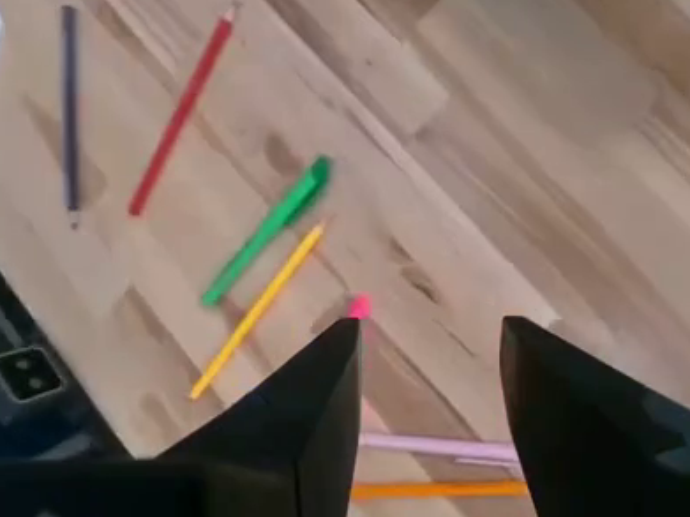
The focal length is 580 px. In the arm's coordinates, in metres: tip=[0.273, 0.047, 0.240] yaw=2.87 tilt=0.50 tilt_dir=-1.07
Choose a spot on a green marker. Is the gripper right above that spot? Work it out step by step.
Green marker: at (299, 198)
Where the gripper would land: (550, 272)
Offset right in the picture ≈ -0.158 m
Offset up in the picture ≈ 0.047 m
Picture right, in the arm's axes = (cos(yaw), sin(yaw)) = (cos(2.87), sin(2.87)) = (-0.963, 0.268)
Picture up, in the arm's axes = (-sin(yaw), cos(yaw)) = (-0.268, -0.963)
Move = offset right × picture right + offset up × picture up = -0.158 × (-0.963, 0.268) + 0.047 × (-0.268, -0.963) = (0.140, -0.088) m
Target = tip + move = (0.273, 0.047) + (0.140, -0.088) = (0.413, -0.041) m
Distance to move = √(0.140² + (-0.088)²) = 0.165 m
Lined up (within 0.02 m)? 0.165 ≥ 0.02, so no
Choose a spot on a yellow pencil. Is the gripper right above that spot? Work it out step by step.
Yellow pencil: at (311, 239)
Where the gripper would land: (550, 272)
Offset right in the picture ≈ -0.153 m
Offset up in the picture ≈ 0.020 m
Picture right, in the arm's axes = (cos(yaw), sin(yaw)) = (cos(2.87), sin(2.87)) = (-0.963, 0.268)
Picture up, in the arm's axes = (-sin(yaw), cos(yaw)) = (-0.268, -0.963)
Move = offset right × picture right + offset up × picture up = -0.153 × (-0.963, 0.268) + 0.020 × (-0.268, -0.963) = (0.142, -0.060) m
Target = tip + move = (0.273, 0.047) + (0.142, -0.060) = (0.415, -0.013) m
Distance to move = √(0.142² + (-0.060)²) = 0.154 m
Lined up (within 0.02 m)? 0.154 ≥ 0.02, so no
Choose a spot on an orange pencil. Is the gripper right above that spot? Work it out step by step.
Orange pencil: at (510, 487)
Where the gripper would land: (550, 272)
Offset right in the picture ≈ -0.023 m
Offset up in the picture ≈ -0.134 m
Picture right, in the arm's axes = (cos(yaw), sin(yaw)) = (cos(2.87), sin(2.87)) = (-0.963, 0.268)
Picture up, in the arm's axes = (-sin(yaw), cos(yaw)) = (-0.268, -0.963)
Move = offset right × picture right + offset up × picture up = -0.023 × (-0.963, 0.268) + (-0.134) × (-0.268, -0.963) = (0.058, 0.123) m
Target = tip + move = (0.273, 0.047) + (0.058, 0.123) = (0.331, 0.170) m
Distance to move = √(0.058² + 0.123²) = 0.136 m
Lined up (within 0.02 m)? 0.136 ≥ 0.02, so no
